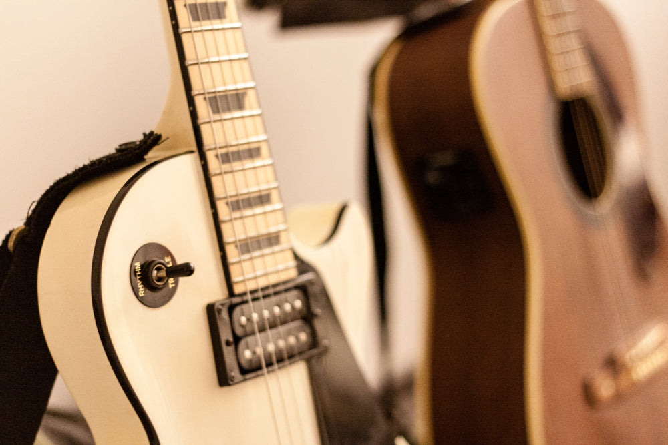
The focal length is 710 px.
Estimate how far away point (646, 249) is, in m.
0.726
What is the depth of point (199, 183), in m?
0.536
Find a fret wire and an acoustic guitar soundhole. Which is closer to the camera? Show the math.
Fret wire: pixel (258, 234), depth ≈ 56.3 cm
Acoustic guitar soundhole: pixel (584, 147), depth ≈ 70.9 cm
Comparison: 56.3 < 70.9
Answer: fret wire
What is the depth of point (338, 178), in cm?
83.8
